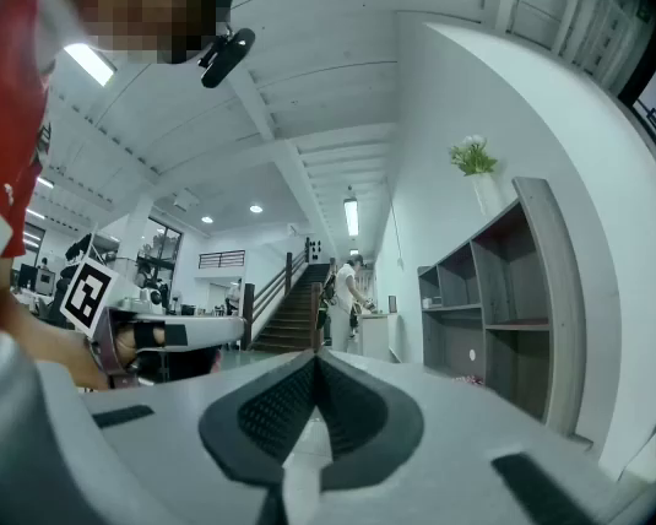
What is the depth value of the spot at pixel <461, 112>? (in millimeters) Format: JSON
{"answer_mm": 558}
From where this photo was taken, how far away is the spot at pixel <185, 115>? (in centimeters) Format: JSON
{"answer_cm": 132.2}
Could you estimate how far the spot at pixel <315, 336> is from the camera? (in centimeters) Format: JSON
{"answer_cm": 299.8}
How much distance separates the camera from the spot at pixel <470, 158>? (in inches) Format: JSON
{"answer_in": 18.8}
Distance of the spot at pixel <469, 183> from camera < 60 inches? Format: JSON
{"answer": true}
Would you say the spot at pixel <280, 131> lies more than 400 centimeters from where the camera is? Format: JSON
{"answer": false}
